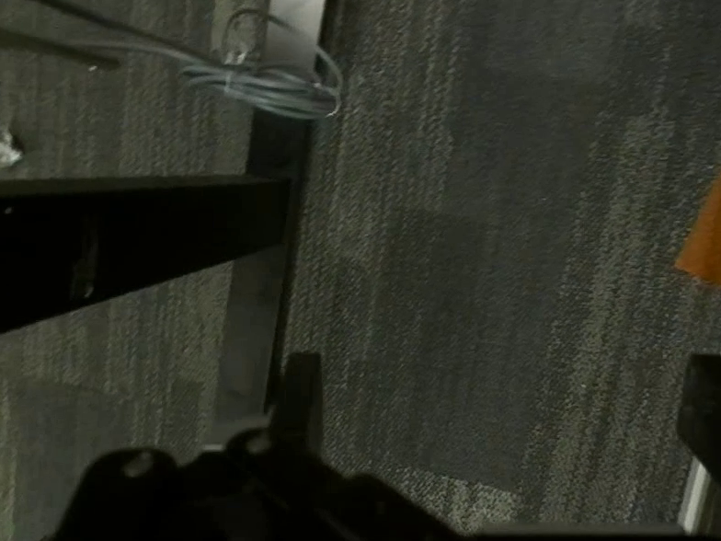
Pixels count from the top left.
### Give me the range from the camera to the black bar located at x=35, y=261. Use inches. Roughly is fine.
16 inches

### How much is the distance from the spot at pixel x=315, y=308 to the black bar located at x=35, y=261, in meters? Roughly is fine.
0.52 meters

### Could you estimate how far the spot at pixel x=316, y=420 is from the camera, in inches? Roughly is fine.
5 inches

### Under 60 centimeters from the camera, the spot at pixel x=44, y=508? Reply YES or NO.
NO

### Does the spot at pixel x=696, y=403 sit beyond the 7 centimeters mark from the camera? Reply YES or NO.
YES

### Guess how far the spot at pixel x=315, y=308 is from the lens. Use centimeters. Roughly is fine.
91 centimeters

